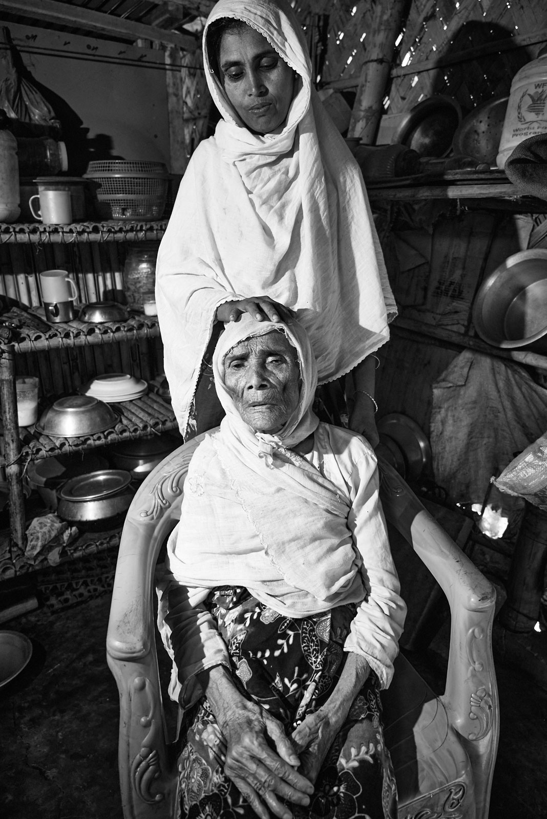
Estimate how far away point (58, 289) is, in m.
2.816
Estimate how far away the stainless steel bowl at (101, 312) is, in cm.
290.6
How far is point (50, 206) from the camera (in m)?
2.629
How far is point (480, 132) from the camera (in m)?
2.596
